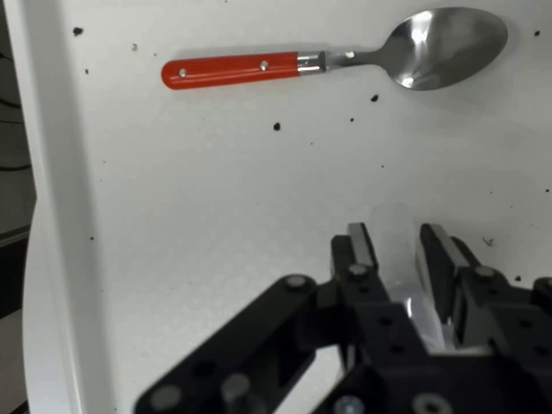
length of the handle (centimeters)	8.3
